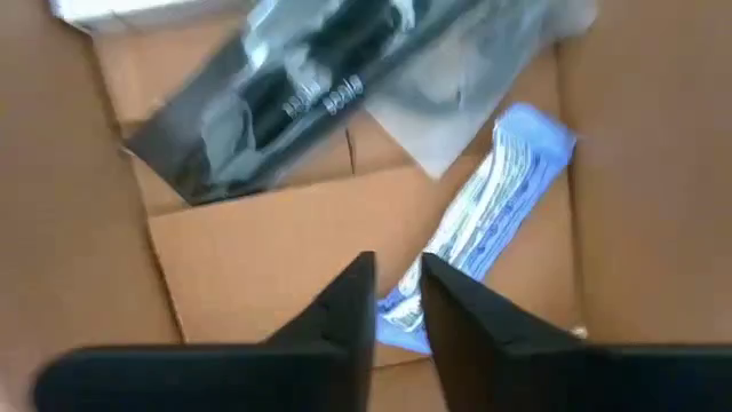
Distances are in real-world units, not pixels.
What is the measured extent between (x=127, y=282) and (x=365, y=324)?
137mm

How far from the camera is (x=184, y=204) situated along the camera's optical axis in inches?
7.20

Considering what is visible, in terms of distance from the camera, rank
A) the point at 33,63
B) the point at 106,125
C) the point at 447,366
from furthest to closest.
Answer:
the point at 106,125 → the point at 33,63 → the point at 447,366

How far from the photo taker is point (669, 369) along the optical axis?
0.03 meters

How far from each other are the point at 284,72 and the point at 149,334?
13.5 cm

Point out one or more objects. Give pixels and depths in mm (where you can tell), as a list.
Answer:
- blue-and-white packet [486, 223]: 180 mm
- clear bag [309, 79]

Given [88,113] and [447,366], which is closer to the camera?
[447,366]

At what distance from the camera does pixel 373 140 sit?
17.9 cm

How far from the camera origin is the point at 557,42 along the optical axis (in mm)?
176

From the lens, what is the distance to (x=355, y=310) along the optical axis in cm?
6.9

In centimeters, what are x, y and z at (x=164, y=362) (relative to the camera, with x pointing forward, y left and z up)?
(3.4, 1.8, -1.5)

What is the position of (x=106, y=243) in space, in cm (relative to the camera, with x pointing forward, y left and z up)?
(15.7, 10.9, -1.7)

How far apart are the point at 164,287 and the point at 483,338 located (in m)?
0.17

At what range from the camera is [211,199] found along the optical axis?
180mm

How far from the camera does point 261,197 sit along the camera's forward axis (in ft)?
0.59

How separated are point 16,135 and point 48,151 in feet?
0.04

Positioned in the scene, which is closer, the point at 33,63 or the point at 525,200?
the point at 33,63

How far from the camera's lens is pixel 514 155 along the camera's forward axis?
174 millimetres
